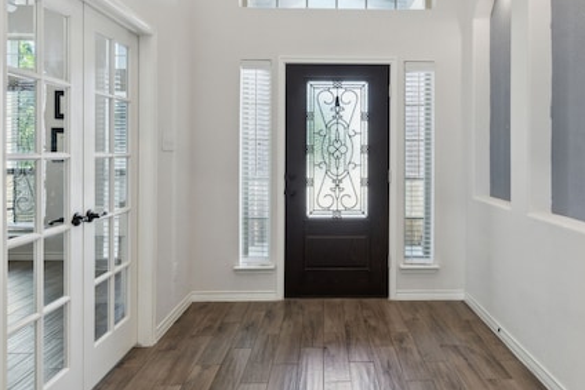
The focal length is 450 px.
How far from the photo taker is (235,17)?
3.76 m

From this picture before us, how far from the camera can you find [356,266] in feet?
12.8

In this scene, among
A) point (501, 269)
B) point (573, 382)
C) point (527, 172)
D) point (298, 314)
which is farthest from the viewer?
point (298, 314)

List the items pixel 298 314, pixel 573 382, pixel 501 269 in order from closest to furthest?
pixel 573 382
pixel 501 269
pixel 298 314

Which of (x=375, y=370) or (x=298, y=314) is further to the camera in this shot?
(x=298, y=314)

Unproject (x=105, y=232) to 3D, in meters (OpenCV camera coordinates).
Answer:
(-1.04, 0.20, 2.65)

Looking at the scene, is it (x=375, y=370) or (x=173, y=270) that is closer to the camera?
(x=375, y=370)

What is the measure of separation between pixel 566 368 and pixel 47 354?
244cm

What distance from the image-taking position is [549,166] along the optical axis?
2461 millimetres

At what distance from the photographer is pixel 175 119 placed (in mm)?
3423

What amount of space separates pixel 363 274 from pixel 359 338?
34.1 inches

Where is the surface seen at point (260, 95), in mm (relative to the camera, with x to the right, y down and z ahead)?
(-270, -858, 3838)

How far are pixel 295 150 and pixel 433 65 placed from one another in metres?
1.40

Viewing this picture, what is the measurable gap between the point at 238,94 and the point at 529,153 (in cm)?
234

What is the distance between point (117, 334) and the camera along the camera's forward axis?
285 centimetres

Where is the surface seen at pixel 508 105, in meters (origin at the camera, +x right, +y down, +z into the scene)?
(1.52, -0.63, 2.99)

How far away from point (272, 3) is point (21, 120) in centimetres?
257

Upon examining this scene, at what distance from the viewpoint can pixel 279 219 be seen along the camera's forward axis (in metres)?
3.87

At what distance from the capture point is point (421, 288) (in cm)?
384

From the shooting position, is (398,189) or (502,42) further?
(398,189)

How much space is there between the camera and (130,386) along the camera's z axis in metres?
2.58

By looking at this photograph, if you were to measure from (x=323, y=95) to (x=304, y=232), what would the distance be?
3.91ft

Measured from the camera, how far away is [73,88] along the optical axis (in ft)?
7.31
